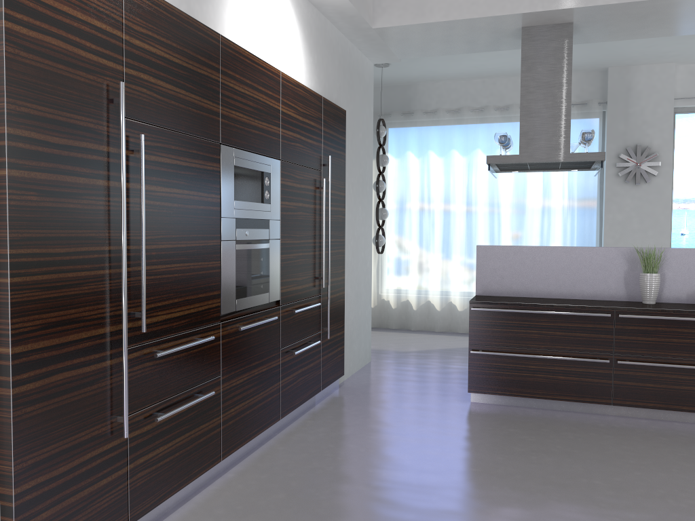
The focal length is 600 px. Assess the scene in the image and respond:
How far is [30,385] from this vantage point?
214cm

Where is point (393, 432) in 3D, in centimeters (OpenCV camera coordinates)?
(33, 122, 425)

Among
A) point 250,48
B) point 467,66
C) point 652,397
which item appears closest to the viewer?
point 250,48

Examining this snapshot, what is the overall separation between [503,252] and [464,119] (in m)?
3.45

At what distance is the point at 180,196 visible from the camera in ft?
9.80

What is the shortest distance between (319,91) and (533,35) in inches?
76.2

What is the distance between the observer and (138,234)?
8.81 feet

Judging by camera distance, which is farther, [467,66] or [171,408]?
[467,66]

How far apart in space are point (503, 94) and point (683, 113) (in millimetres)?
2221

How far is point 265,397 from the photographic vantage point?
396 centimetres

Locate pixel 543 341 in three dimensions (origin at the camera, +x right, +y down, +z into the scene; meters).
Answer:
(1.56, 0.64, 4.77)

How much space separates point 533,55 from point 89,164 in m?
4.10

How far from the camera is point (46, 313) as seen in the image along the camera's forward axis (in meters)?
2.20

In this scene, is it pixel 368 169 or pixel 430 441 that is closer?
pixel 430 441

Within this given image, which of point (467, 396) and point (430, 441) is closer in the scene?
point (430, 441)

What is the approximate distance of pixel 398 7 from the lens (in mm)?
5208

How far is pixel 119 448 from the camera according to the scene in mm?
2596

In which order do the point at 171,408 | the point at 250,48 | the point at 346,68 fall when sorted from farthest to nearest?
1. the point at 346,68
2. the point at 250,48
3. the point at 171,408

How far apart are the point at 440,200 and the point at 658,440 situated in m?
4.79

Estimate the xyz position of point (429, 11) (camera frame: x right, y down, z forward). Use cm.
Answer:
(70, -212, 513)

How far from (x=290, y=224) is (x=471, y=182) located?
459 centimetres

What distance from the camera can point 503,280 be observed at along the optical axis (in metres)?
5.30

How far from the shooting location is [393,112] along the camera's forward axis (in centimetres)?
851
